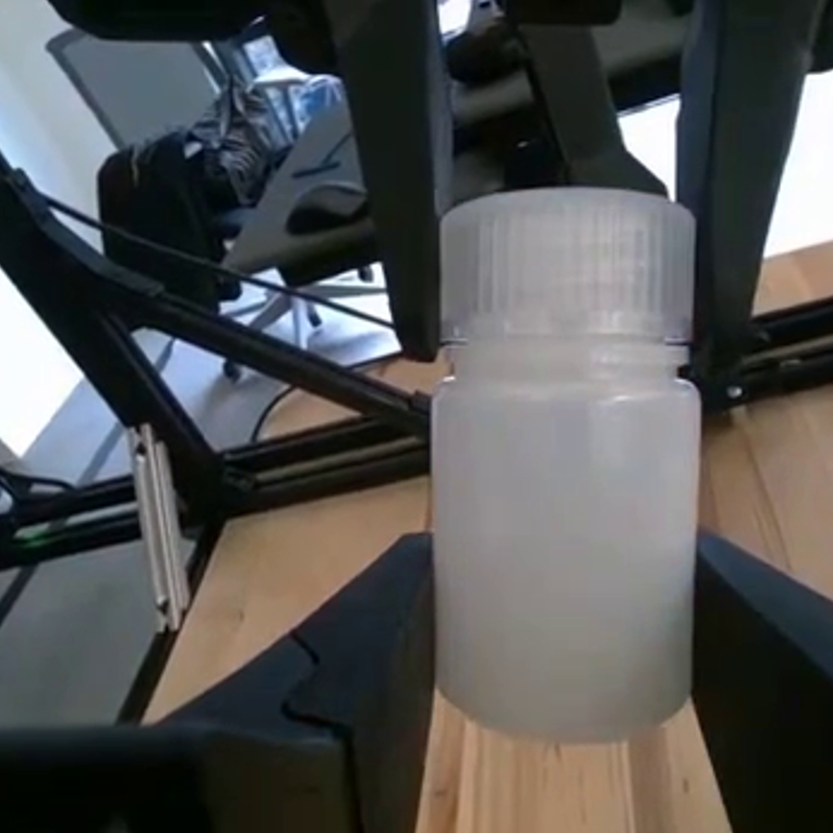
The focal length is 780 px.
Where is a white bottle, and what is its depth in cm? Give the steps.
Location: (565, 418)
Edge pixels: (566, 188), (566, 740)
Apparent size = 740 - 188 = 552 px
True size: about 6.3 cm
Depth = focal length * true size / apparent size = 780 * 6.3 / 552 = 8.9 cm
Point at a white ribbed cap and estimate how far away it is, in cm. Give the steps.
Location: (565, 258)
Edge pixels: (442, 265), (692, 265)
Apparent size = 692 - 442 = 250 px
True size: about 3.0 cm
Depth = focal length * true size / apparent size = 780 * 3.0 / 250 = 9.4 cm
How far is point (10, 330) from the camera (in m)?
2.897
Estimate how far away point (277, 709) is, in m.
0.060
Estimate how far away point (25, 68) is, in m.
3.064
